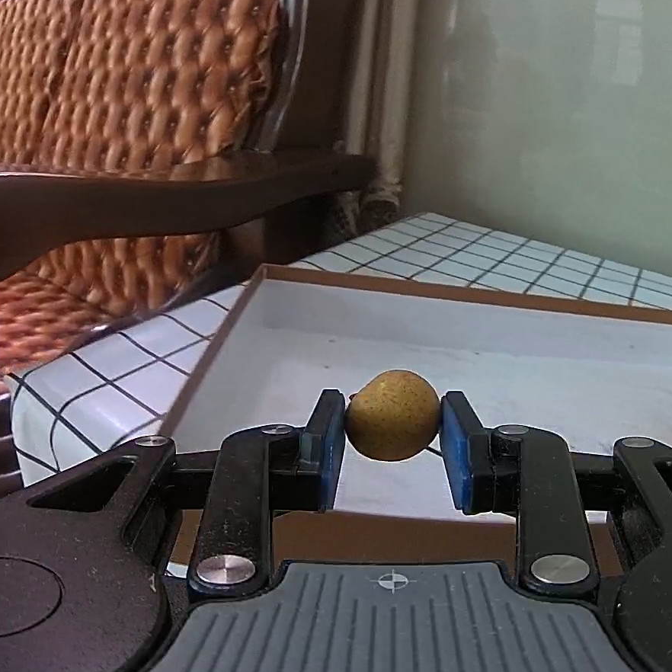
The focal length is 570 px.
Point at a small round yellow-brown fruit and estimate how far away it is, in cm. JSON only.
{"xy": [395, 410], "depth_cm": 13.6}
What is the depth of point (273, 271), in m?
0.36
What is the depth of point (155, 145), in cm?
66.6
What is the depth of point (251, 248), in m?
0.61
